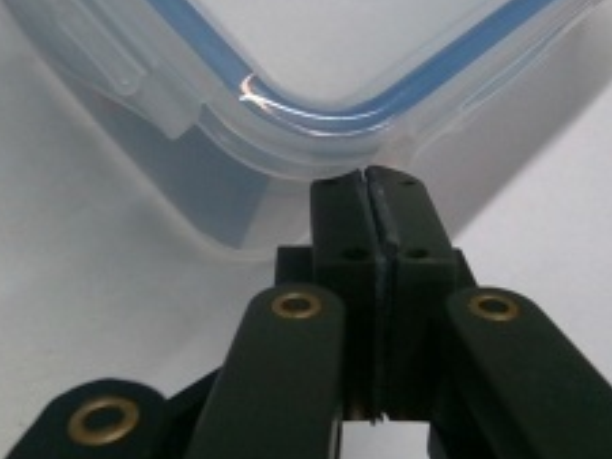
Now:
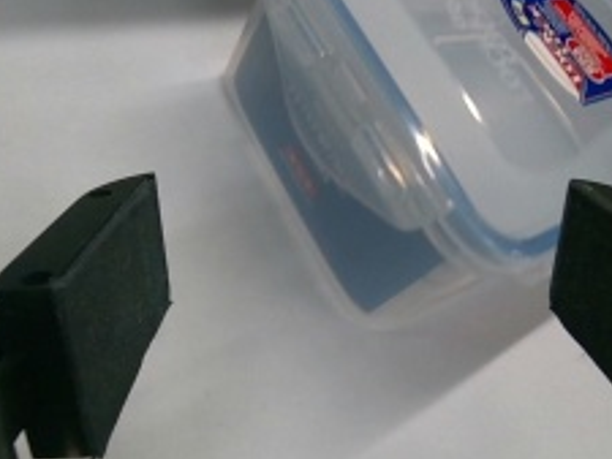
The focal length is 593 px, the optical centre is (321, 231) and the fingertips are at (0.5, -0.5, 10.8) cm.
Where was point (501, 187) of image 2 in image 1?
[325, 26]
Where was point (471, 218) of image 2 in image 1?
[262, 94]
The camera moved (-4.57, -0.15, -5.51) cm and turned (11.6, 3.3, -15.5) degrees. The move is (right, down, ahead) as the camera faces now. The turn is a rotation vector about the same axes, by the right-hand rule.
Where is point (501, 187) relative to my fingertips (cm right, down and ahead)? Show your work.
Same point in image 1: (325, 26)
Lens distortion: small
With the camera's turn undone = (325, 26) rotated by (-11.6, -3.3, 15.5) degrees = (328, 156)
Shift in x = 328 - 501 = -173 px
Pixels from centre = 328 - 321 = 7 px
Depth = (focal length * move right - pixels from centre * move ahead) / shift = (593 * (-4.57) - 7 * (-5.51)) / (-173) = (-2710.01 - (-38.57)) / (-173) = -2671.44 / (-173) = 15.4 cm
Right of the camera = (x - centre x) * depth / focal length = (501 - 321) * 15.4 / 593 = 4.7 cm
Down from the camera = (y - centre y) * depth / focal length = (187 - 231) * 15.4 / 593 = -1.1 cm
Offset = (right, down, depth) - fingertips = (4.7, -1.1, 15.4) - (0.5, -0.5, 10.8) = (4.2, -0.6, 4.6) cm
Between the fingers? no
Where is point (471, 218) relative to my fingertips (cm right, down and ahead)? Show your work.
Same point in image 1: (262, 94)
Lens distortion: small
With the camera's turn undone = (262, 94) rotated by (-11.6, -3.3, 15.5) degrees = (252, 200)
Shift in x = 252 - 471 = -219 px
Pixels from centre = 252 - 321 = -69 px
Depth = (focal length * move right - pixels from centre * move ahead) / shift = (593 * (-4.57) - (-69) * (-5.51)) / (-219) = (-2710.01 - 380.19) / (-219) = -3090.2 / (-219) = 14.1 cm
Right of the camera = (x - centre x) * depth / focal length = (471 - 321) * 14.1 / 593 = 3.6 cm
Down from the camera = (y - centre y) * depth / focal length = (218 - 231) * 14.1 / 593 = -0.3 cm
Offset = (right, down, depth) - fingertips = (3.6, -0.3, 14.1) - (0.5, -0.5, 10.8) = (3.1, 0.2, 3.3) cm
Between the fingers? no
